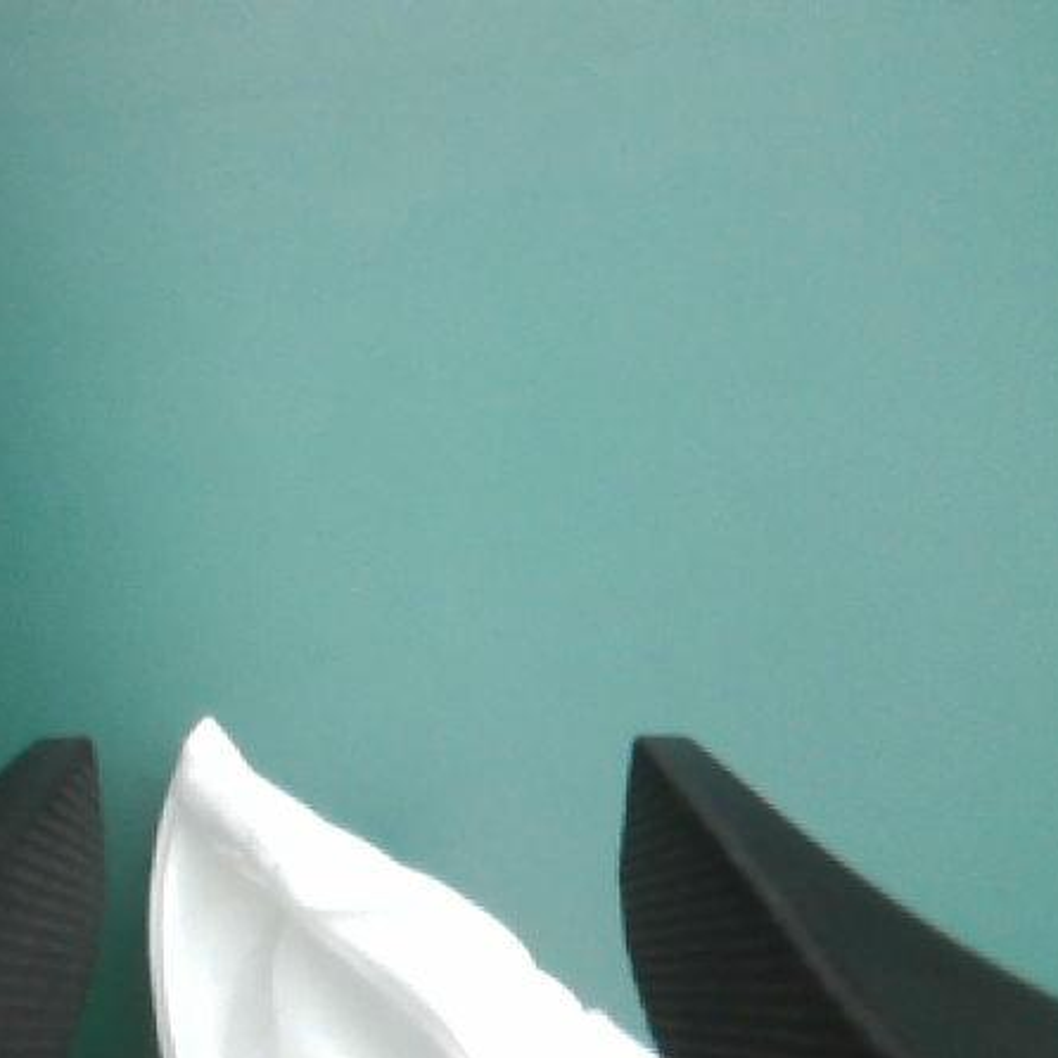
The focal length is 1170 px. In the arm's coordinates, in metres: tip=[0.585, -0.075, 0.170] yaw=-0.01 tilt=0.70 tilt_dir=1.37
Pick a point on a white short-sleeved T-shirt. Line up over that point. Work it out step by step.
White short-sleeved T-shirt: pixel (326, 999)
Where the gripper would land: (304, 848)
Error right in the image ≈ 0.003 m
Error up in the image ≈ -0.022 m
Image right, in the arm's axes = (cos(yaw), sin(yaw)) = (cos(-0.01), sin(-0.01)) = (1.000, -0.010)
Image up, in the arm's axes = (-sin(yaw), cos(yaw)) = (0.010, 1.000)
Move = error right × image right + error up × image up = 0.003 × (1.000, -0.010) + (-0.022) × (0.010, 1.000) = (0.003, -0.022) m
Goal = tip + move = (0.585, -0.075) + (0.003, -0.022) = (0.588, -0.097) m
Length of the move = √(0.003² + (-0.022)²) = 0.022 m
Lined up before moving (within 0.02 m)? 0.022 ≥ 0.02, so no
